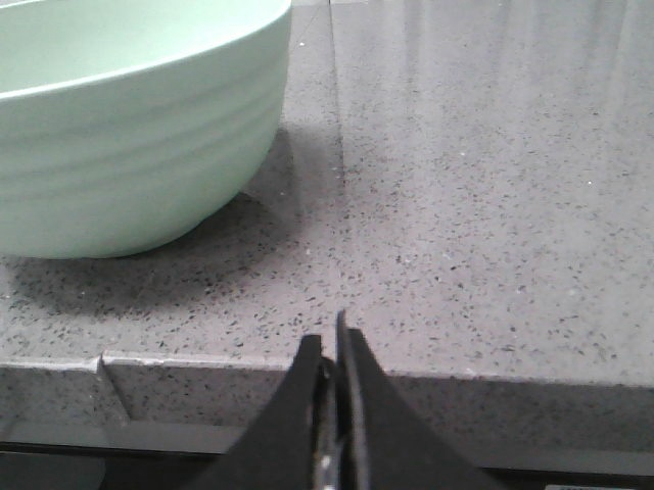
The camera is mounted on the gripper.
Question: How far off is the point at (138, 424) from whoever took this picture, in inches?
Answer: 7.9 inches

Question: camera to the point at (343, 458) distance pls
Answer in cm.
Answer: 9.5 centimetres

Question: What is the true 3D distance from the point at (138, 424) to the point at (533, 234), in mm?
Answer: 188 millimetres

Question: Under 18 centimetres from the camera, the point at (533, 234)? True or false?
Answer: false

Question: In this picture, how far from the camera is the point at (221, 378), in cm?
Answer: 18.4 centimetres

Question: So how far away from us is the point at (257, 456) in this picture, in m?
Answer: 0.068 metres

